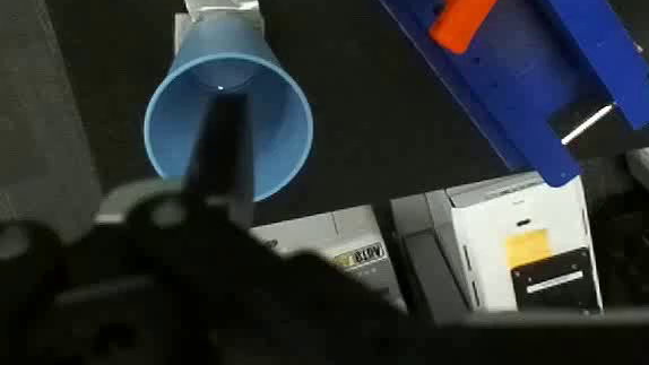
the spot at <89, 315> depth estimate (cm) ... 10.3
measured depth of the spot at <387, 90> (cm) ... 59.6
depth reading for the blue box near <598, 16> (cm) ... 54.2
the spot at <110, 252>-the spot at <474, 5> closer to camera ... spot at <110, 252>
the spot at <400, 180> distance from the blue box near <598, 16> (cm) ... 18.7
